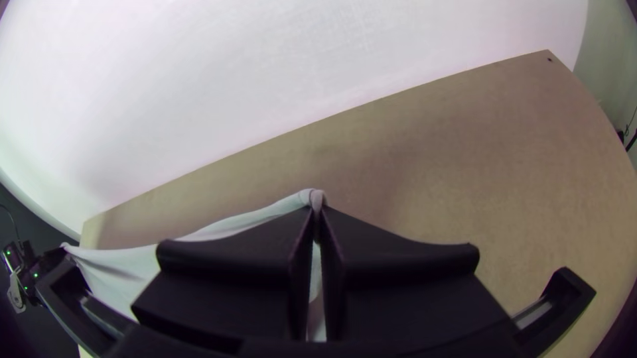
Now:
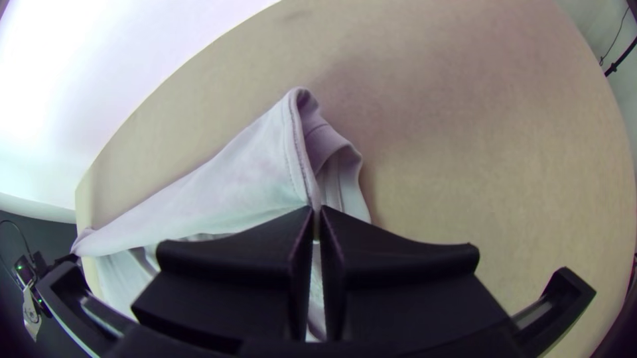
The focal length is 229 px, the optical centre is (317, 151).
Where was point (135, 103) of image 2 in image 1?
[152, 182]
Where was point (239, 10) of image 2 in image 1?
[265, 124]
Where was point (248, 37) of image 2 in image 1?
[271, 164]
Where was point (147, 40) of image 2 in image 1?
[168, 130]
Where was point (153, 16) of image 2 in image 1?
[174, 108]
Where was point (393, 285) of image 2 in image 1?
on the gripper
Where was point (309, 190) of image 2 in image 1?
moved
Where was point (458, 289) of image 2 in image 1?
on the gripper
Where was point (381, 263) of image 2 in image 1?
on the gripper
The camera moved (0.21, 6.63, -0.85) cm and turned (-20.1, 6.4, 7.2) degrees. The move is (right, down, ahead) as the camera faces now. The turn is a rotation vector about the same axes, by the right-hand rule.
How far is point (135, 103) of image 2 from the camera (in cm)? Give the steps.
Match in image 1: (152, 182)
Lens distortion: too large to triangulate
Depth by eye ≈ 28.2 cm
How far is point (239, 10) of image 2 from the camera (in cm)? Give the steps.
Match in image 1: (265, 124)
Lens distortion: too large to triangulate
Depth by eye ≈ 22.2 cm
